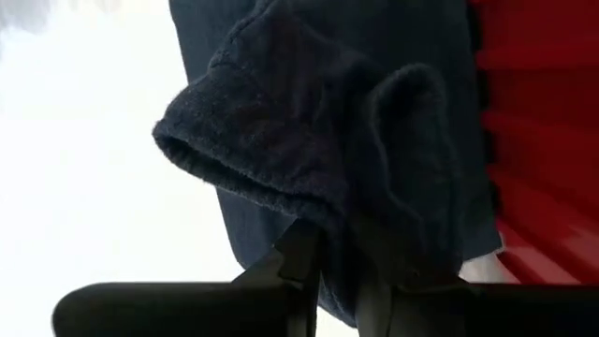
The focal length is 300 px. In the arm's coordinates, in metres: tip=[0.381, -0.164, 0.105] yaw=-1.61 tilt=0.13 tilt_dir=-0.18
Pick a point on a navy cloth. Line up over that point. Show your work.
Navy cloth: at (342, 225)
Spot straight below the gripper: (312, 161)
Error right in the picture ~ 0.002 m
Error up in the picture ~ 0.005 m, ignoring height (the point only appears below the landing spot because of the viewpoint)
Picture right, in the arm's axes = (cos(yaw), sin(yaw)) = (cos(-1.61), sin(-1.61)) = (-0.039, -0.999)
Picture up, in the arm's axes = (-sin(yaw), cos(yaw)) = (0.999, -0.039)
Move = error right * picture right + error up * picture up = 0.002 * (-0.039, -0.999) + 0.005 * (0.999, -0.039) = (0.005, -0.002) m
New position = tip + move = (0.381, -0.164) + (0.005, -0.002) = (0.386, -0.166) m
Distance to move = sqrt(0.005**2 + (-0.002)**2) = 0.005 m
Already lined up (within 0.02 m)? 0.005 < 0.02, so yes
